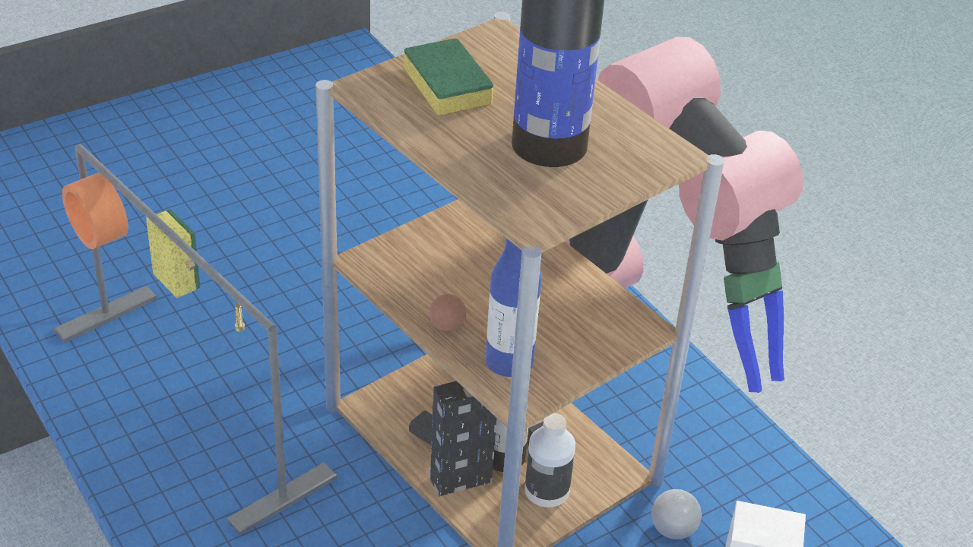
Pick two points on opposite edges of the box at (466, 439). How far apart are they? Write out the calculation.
Real size ≈ 8.6 cm
Edges: (432, 438), (494, 440)
Apparent size = √((494 − 432)² + (440 − 438)²) = 62 px
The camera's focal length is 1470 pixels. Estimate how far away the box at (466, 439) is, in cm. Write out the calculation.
Depth = focal length × real size ÷ apparent size = 1470 × 8.6 ÷ 62 = 203.9 cm
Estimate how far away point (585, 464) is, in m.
2.064
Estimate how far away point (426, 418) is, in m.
2.084
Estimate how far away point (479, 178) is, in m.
1.643
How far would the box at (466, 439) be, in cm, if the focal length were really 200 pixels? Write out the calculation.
Depth = focal length × real size ÷ apparent size = 200 × 8.6 ÷ 62 = 27.7 cm
